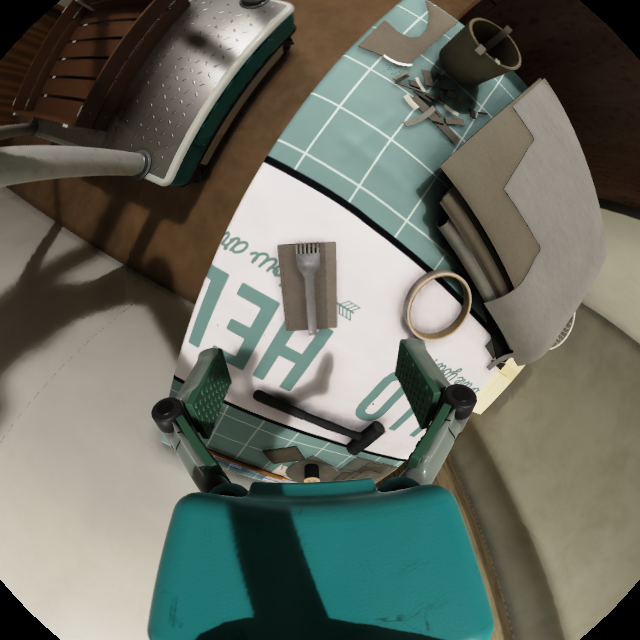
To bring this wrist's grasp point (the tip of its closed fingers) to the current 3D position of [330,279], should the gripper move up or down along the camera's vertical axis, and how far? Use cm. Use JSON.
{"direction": "up", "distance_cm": 6.3}

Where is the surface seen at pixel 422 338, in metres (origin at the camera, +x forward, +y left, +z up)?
(0.266, -0.117, -0.021)

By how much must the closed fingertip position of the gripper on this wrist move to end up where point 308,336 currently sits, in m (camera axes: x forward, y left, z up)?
(0.137, 0.008, 0.005)

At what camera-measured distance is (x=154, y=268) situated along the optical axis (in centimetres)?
75.4

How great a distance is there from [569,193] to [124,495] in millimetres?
783

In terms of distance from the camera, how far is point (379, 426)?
334 mm

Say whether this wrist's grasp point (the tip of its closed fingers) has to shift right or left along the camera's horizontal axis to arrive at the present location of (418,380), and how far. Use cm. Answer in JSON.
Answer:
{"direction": "right", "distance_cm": 5.0}

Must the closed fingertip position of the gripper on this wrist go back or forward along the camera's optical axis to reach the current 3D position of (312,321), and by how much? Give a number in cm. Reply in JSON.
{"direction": "forward", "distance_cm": 12.0}

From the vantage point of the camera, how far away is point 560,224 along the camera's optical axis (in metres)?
0.18

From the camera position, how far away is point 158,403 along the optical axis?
86mm

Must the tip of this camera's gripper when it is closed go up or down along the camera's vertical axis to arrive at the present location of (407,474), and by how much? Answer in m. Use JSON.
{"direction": "down", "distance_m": 0.028}

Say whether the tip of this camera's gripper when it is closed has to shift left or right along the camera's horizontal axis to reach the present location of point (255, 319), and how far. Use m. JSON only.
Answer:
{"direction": "left", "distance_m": 0.065}

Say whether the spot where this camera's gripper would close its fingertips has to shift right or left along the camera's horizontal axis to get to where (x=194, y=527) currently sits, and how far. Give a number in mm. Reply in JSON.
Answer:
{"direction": "left", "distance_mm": 23}

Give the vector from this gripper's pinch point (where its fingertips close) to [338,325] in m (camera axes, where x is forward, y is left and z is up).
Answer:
(0.134, -0.025, 0.017)

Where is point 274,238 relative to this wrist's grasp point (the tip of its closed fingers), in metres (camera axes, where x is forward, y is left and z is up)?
(0.088, 0.038, 0.100)

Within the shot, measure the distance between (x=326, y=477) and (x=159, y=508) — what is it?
326 millimetres

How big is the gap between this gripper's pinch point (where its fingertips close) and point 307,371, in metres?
0.17

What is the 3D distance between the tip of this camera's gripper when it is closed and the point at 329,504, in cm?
9.2

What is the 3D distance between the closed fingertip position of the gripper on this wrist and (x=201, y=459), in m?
0.08

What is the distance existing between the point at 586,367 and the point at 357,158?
3.429ft
